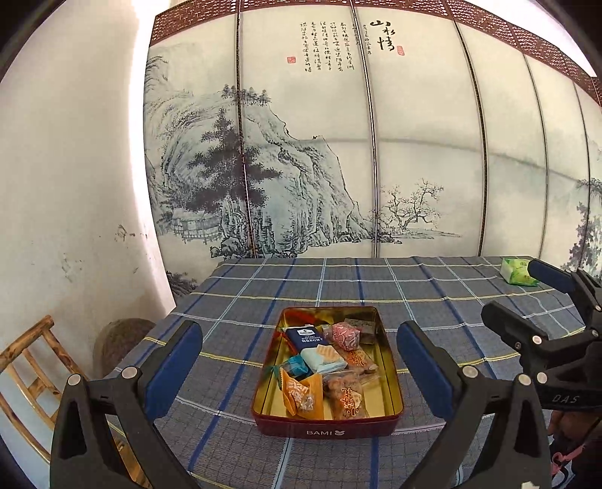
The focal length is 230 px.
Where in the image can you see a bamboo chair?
[34,372]

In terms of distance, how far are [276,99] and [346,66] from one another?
12.24 inches

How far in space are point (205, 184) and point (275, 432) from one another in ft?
2.915

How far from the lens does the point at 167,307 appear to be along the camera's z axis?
1.108 metres

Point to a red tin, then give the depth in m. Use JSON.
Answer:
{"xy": [327, 427], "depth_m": 0.202}

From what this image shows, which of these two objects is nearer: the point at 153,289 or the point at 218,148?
the point at 218,148

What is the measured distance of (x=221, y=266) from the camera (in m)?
0.795

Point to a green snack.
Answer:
(517, 271)

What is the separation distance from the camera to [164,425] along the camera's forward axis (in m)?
0.217

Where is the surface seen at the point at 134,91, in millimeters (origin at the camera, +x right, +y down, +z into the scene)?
(-803, -802, 687)

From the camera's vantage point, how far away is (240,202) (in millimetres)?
879

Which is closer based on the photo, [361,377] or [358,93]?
[361,377]

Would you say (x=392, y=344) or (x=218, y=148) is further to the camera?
(x=218, y=148)

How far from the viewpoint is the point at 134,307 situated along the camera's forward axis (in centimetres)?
87.4

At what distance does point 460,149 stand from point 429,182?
0.212m

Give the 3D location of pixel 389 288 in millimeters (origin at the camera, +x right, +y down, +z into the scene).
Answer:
(236, 85, 568)

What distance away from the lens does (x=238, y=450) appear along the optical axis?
0.653 ft

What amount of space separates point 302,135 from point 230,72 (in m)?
0.418

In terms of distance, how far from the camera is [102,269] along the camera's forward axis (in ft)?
2.327

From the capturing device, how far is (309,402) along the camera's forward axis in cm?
24.8

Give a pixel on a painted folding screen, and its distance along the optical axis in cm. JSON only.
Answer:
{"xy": [338, 150], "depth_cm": 78.6}
